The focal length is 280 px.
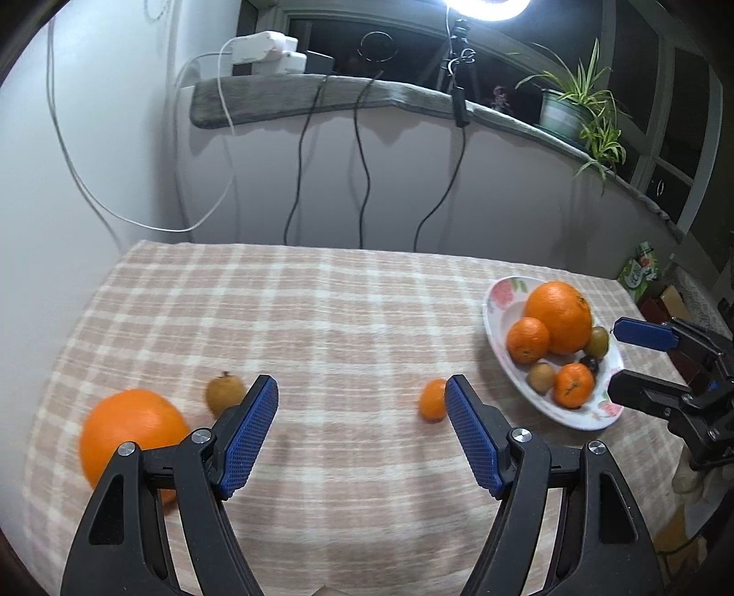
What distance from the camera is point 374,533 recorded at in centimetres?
11.7

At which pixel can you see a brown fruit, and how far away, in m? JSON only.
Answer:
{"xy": [224, 393], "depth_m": 0.150}

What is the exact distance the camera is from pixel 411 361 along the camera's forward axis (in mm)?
212

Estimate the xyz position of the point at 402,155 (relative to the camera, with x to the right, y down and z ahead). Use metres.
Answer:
(0.065, -0.239, 0.404)

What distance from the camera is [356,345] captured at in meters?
0.217

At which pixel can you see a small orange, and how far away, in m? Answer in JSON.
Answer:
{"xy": [432, 400], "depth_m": 0.171}

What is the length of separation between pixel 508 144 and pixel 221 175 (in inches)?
19.46

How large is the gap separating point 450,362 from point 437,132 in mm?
362

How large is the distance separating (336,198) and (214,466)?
449mm

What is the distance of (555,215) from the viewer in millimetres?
490

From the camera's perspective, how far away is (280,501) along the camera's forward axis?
12.5 centimetres

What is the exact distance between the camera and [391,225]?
495mm

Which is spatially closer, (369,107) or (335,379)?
(335,379)

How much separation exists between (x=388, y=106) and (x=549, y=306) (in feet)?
1.098

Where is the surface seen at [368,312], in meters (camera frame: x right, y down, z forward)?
(0.006, 0.007, 0.245)

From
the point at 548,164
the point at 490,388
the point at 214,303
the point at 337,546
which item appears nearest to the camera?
the point at 337,546

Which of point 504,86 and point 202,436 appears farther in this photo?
point 504,86

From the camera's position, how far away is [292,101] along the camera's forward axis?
32.1 cm

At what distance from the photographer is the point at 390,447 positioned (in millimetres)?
161
